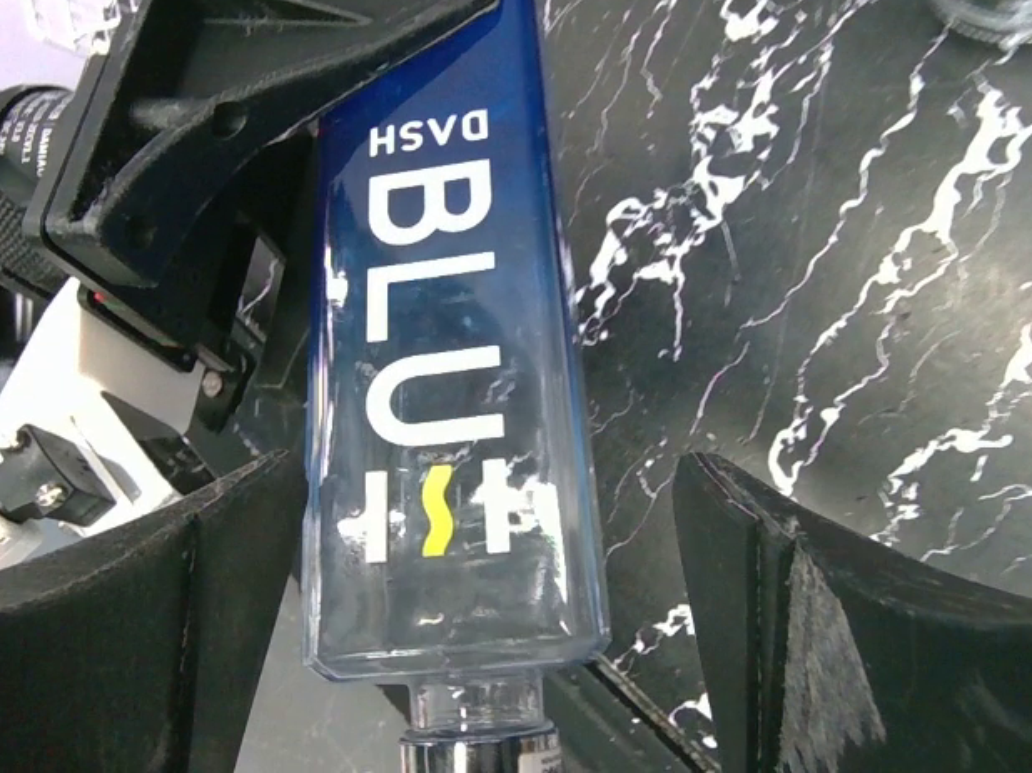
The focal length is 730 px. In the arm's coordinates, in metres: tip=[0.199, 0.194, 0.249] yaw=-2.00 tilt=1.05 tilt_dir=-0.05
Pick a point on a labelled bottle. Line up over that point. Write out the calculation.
Labelled bottle: pixel (451, 543)
Spot straight below the gripper: (490, 465)
Gap right in the picture ≈ -0.003 m
Gap up in the picture ≈ -0.015 m
Picture right, in the arm's axes = (cos(yaw), sin(yaw)) = (cos(-2.00), sin(-2.00)) = (-0.416, -0.909)
Picture up, in the arm's axes = (-sin(yaw), cos(yaw)) = (0.909, -0.416)
Move = gap right × picture right + gap up × picture up = -0.003 × (-0.416, -0.909) + (-0.015) × (0.909, -0.416) = (-0.012, 0.009) m
Target = tip + move = (0.199, 0.194) + (-0.012, 0.009) = (0.187, 0.203) m
Distance to move = √((-0.012)² + 0.009²) = 0.015 m
Lined up already (within 0.02 m)? 0.015 < 0.02, so yes
